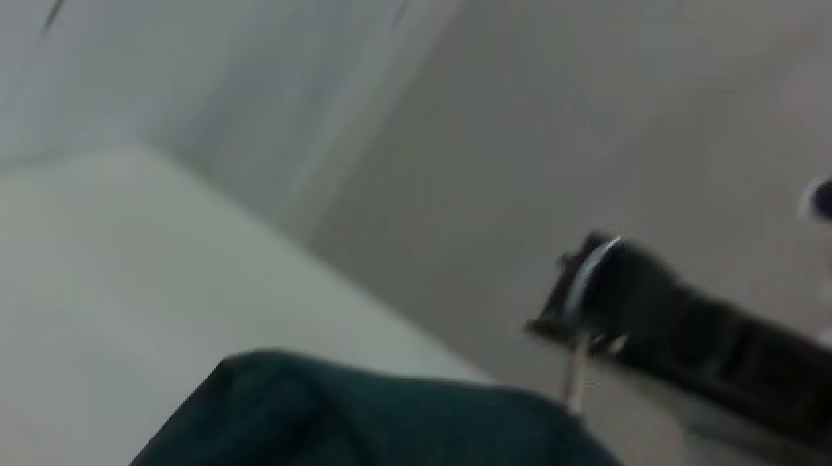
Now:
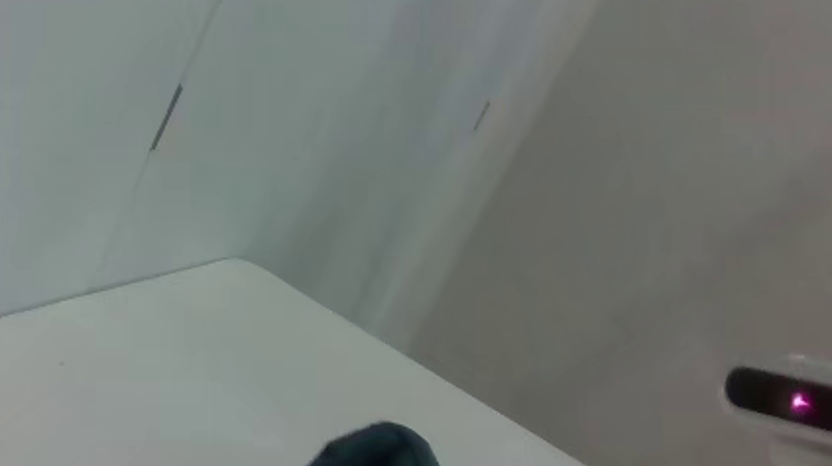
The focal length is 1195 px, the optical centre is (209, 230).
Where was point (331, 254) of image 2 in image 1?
[239, 141]
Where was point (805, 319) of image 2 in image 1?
[703, 229]
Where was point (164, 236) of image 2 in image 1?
[57, 120]
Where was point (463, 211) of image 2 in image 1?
[377, 99]
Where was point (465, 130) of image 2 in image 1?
[387, 17]
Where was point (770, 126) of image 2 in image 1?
[691, 33]
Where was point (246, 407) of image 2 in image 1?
[135, 313]
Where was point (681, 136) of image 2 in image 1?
[602, 36]
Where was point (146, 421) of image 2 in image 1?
[23, 327]
